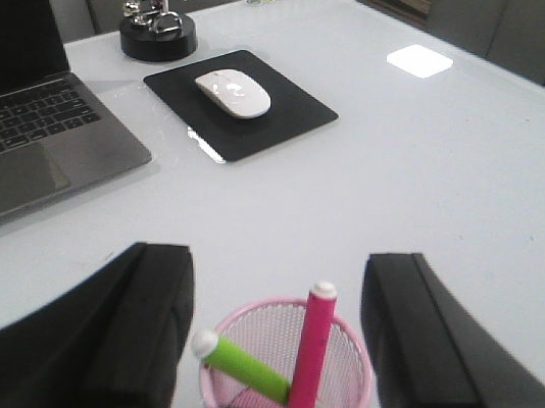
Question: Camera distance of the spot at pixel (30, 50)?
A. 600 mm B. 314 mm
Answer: A

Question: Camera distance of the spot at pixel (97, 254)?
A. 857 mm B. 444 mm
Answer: B

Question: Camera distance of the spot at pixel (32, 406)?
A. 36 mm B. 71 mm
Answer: B

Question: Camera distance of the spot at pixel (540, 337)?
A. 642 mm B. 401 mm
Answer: B

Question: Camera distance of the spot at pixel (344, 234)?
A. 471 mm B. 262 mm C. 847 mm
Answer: A

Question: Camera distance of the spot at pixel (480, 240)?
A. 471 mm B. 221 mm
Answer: A

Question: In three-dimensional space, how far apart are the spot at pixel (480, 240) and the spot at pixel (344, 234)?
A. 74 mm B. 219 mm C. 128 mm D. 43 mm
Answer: C

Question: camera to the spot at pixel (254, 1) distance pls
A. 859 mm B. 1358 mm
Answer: A

